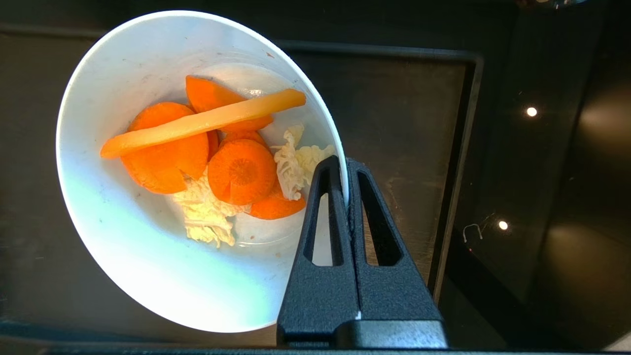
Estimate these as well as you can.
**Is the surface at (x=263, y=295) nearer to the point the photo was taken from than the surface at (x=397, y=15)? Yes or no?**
yes

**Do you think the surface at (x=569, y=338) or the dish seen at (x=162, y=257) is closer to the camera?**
dish seen at (x=162, y=257)

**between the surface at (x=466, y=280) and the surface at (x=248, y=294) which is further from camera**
surface at (x=466, y=280)

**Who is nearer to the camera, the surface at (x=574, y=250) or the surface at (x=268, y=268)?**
surface at (x=268, y=268)

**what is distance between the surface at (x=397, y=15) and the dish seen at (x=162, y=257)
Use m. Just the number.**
0.194

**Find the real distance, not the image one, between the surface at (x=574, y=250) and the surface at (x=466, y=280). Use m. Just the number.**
0.073

